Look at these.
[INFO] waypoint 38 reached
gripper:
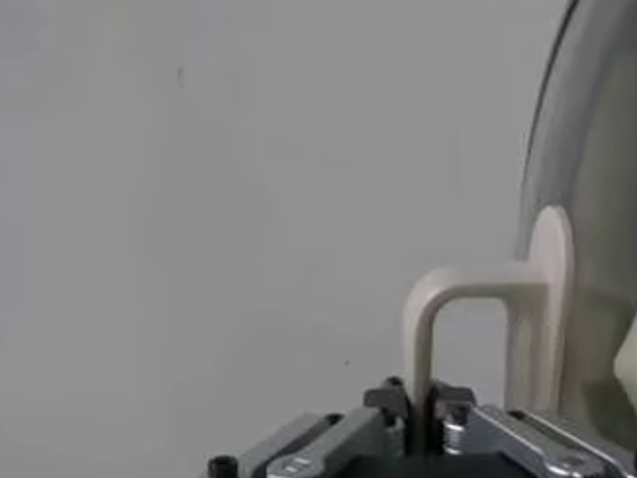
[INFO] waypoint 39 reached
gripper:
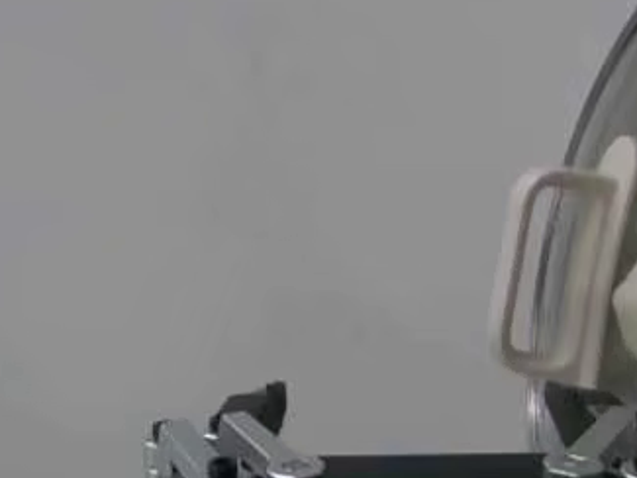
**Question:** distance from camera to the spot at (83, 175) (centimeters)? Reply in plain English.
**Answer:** Close to 59.7 centimeters.

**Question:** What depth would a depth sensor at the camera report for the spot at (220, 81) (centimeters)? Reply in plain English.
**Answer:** About 59.3 centimeters from the camera.

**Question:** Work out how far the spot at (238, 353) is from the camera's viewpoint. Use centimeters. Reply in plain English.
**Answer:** The depth is 58.8 centimeters.

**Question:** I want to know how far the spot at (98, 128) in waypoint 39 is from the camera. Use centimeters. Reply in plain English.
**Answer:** 59.8 centimeters, roughly.

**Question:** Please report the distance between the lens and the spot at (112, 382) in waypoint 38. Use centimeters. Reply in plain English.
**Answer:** Roughly 54.0 centimeters.

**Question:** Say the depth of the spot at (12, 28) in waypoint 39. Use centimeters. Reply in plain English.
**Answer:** Its depth is about 60.3 centimeters.

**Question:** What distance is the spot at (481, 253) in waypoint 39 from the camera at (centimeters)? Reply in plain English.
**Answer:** Roughly 58.6 centimeters.

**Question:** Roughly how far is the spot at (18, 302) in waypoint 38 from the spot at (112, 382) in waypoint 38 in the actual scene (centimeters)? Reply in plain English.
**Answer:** Estimated: 9.9 centimeters.

